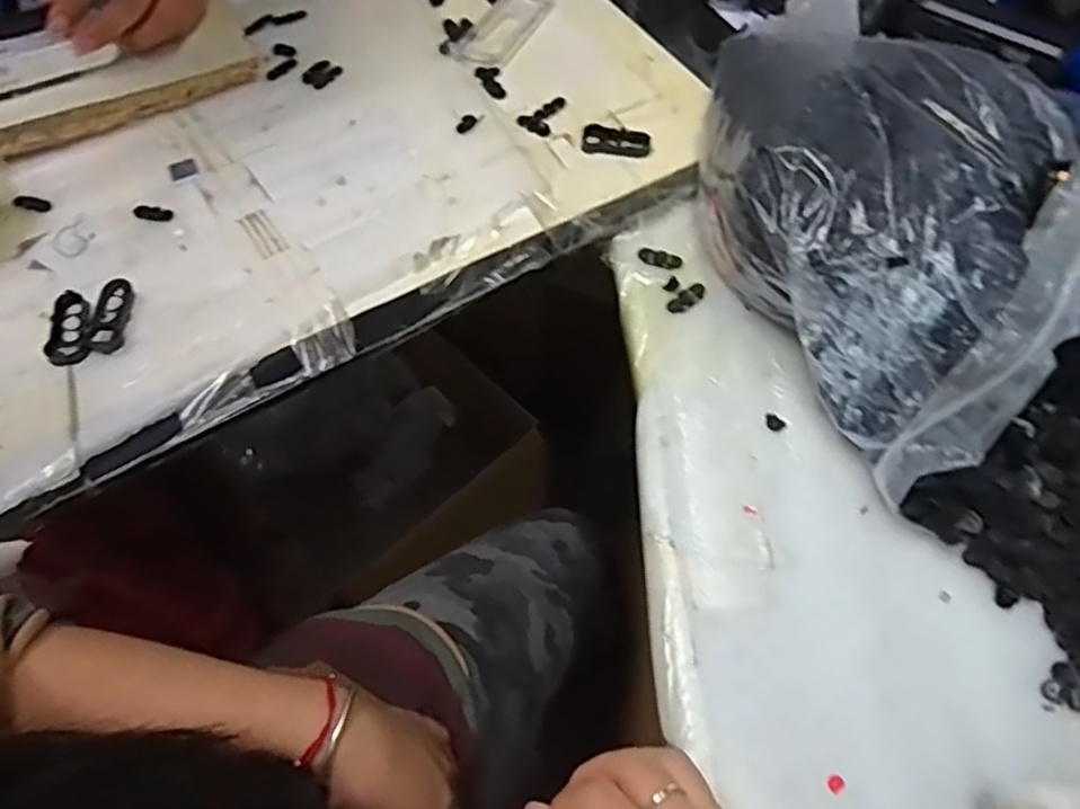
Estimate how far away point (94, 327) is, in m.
0.46
